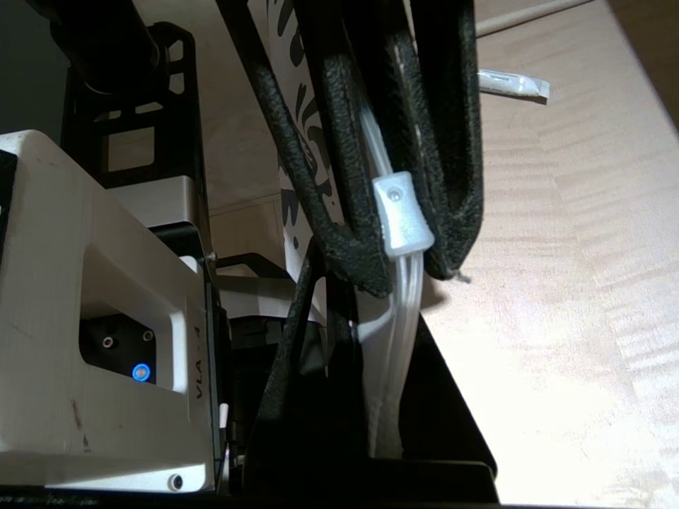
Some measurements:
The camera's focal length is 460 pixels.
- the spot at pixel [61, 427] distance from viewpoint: 0.180 m.
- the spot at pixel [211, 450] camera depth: 0.364 m.
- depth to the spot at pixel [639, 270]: 0.267 m.
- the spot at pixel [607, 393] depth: 0.246 m.
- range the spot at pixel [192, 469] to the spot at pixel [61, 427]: 0.185 m.
